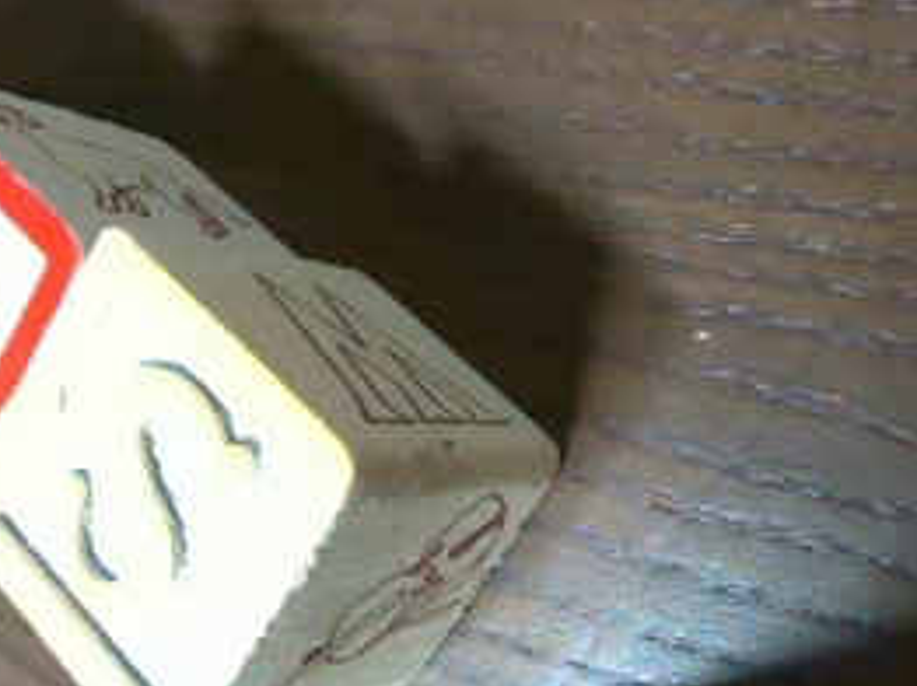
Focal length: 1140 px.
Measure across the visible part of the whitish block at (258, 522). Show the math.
True span ≈ 4.0 cm
Edges: (29, 364), (435, 645)
Span in the image = √((435 - 29)² + (645 - 364)²) = 494 px
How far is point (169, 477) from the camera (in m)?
0.08
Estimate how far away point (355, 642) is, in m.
0.09
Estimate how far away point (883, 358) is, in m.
0.09
